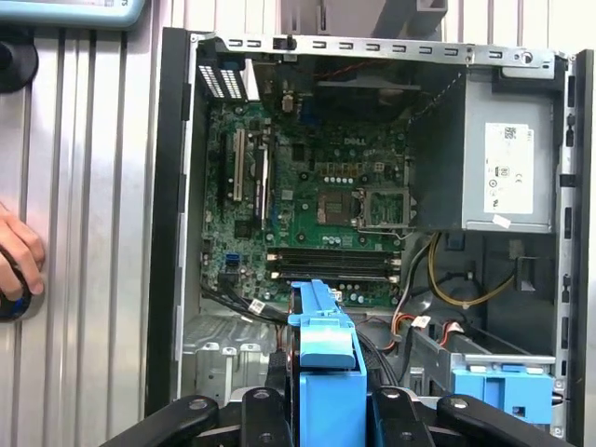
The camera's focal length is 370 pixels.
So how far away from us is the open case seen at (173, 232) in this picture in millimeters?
295 millimetres
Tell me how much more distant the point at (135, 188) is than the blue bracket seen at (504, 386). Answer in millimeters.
169 millimetres
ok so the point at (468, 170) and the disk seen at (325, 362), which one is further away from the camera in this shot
the point at (468, 170)
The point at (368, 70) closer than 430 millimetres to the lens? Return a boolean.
true
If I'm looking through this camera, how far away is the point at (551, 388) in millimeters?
301 millimetres
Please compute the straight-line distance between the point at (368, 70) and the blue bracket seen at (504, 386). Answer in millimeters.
287 millimetres
